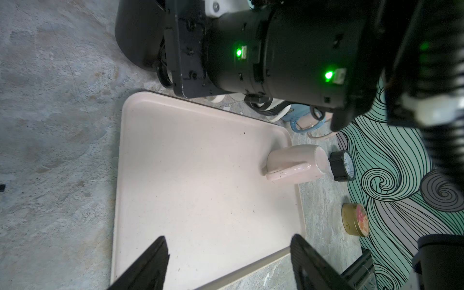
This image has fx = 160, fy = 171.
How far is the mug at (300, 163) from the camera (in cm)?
31.5
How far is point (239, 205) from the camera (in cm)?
30.1
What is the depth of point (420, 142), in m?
0.538
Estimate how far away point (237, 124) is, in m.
0.344
